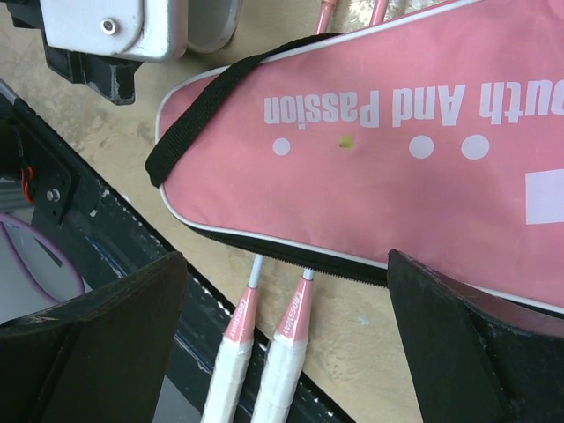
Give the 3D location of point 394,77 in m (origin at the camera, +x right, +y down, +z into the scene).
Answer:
(0.052, -0.068, 0.169)

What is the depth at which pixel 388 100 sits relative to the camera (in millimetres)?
172

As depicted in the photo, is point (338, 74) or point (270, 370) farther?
point (270, 370)

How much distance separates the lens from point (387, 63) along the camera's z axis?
0.556ft

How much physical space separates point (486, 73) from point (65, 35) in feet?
0.565

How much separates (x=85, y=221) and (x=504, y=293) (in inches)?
14.63

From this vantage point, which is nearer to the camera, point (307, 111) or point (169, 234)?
point (307, 111)

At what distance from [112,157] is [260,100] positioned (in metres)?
0.200

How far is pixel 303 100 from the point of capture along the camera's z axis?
0.628ft

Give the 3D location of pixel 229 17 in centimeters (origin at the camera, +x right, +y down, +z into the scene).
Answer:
(-4.1, -13.8, 23.8)

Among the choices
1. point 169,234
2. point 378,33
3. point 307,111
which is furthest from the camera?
point 169,234

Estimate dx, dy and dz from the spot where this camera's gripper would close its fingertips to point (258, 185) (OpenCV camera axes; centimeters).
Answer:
(-1.7, -3.7, 6.3)

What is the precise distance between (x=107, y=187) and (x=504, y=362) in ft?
1.166

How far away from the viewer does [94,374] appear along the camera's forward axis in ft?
0.259

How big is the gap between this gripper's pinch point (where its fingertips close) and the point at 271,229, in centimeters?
6.7

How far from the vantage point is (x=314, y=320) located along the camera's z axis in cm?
26.0

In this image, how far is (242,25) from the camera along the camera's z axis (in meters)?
0.244

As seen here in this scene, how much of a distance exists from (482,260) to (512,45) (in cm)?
10.0

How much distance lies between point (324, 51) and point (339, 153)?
0.054 m

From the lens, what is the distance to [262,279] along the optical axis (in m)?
0.276

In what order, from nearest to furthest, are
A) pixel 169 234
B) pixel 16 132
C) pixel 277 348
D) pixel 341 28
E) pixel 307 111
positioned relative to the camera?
pixel 307 111, pixel 341 28, pixel 277 348, pixel 169 234, pixel 16 132

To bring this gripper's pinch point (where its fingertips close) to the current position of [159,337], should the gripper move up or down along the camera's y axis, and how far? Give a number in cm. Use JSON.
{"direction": "down", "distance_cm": 2.3}

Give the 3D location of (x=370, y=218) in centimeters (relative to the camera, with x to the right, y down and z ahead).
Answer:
(4.5, 0.1, 19.2)

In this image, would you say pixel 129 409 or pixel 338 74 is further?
pixel 338 74

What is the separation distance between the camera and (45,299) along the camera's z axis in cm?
41.4

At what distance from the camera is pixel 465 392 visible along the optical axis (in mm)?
83

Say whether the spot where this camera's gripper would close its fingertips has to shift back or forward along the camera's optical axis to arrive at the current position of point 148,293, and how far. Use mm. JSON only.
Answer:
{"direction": "back", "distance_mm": 41}
